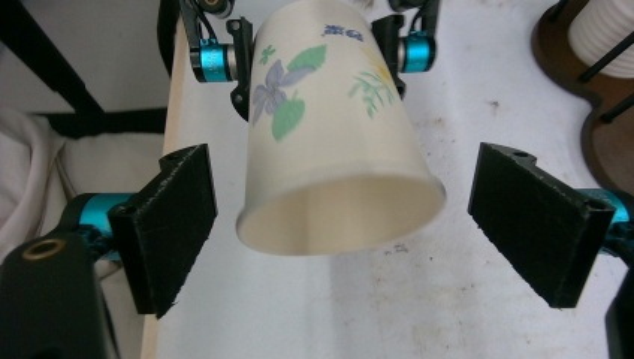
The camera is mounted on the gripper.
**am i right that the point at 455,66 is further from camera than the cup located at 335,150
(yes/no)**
Yes

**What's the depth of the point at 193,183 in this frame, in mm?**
Approximately 91 millimetres

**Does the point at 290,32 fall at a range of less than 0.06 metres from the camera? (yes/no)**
No

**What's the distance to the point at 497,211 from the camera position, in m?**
Approximately 0.094 metres

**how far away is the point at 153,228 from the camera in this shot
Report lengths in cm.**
Approximately 7.0 centimetres

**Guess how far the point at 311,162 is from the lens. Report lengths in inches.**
Approximately 3.3 inches

